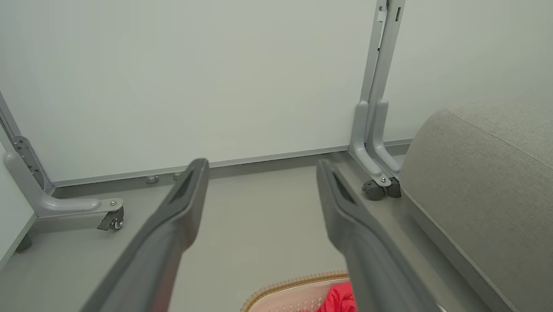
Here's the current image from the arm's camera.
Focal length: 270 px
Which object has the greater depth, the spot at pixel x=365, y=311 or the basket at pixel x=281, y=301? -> The basket at pixel x=281, y=301.
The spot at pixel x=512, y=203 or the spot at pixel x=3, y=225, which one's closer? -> The spot at pixel x=512, y=203.
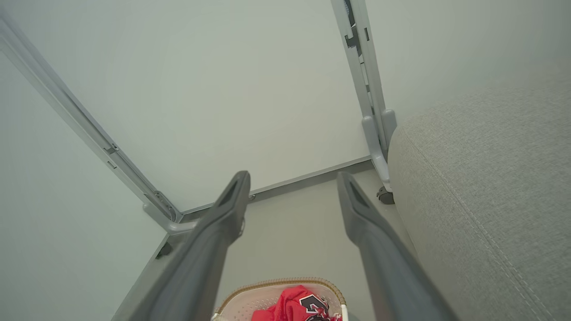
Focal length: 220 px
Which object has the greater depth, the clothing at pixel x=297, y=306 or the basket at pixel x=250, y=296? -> The basket.
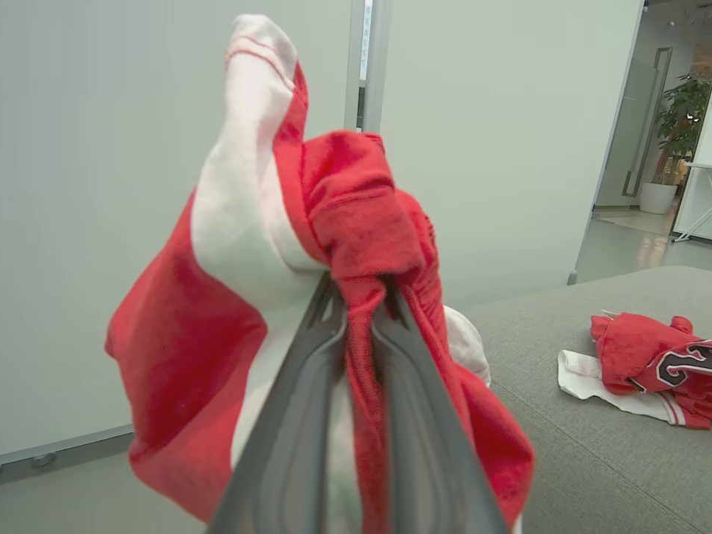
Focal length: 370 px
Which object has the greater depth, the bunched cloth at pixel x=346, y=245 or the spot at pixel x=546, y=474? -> The spot at pixel x=546, y=474.
